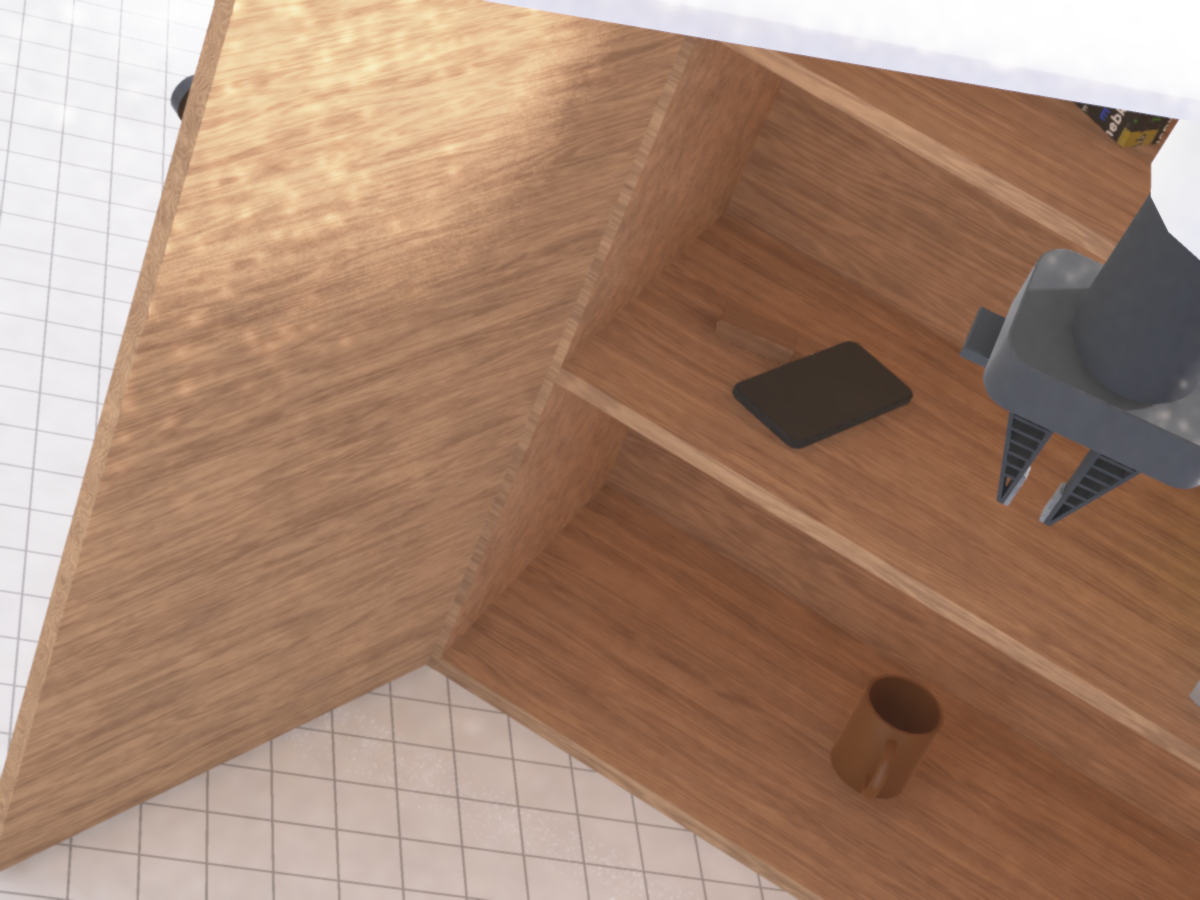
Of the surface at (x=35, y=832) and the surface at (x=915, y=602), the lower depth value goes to the surface at (x=35, y=832).
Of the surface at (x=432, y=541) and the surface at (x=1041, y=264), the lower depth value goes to the surface at (x=1041, y=264).
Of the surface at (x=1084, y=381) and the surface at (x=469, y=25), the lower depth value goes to the surface at (x=1084, y=381).
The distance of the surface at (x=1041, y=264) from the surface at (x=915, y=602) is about 5 ft.
